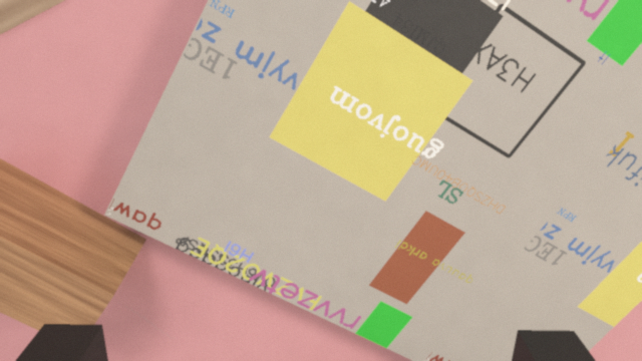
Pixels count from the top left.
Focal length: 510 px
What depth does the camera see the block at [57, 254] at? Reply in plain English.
Approximately 5.6 inches.
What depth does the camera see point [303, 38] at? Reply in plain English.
Approximately 5.2 inches.
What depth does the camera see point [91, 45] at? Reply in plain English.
Approximately 5.7 inches.
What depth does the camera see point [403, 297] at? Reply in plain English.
Approximately 6.6 inches.
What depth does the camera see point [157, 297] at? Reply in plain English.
Approximately 7.1 inches.
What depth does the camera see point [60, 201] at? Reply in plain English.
Approximately 6.3 inches.
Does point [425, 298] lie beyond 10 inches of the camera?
No
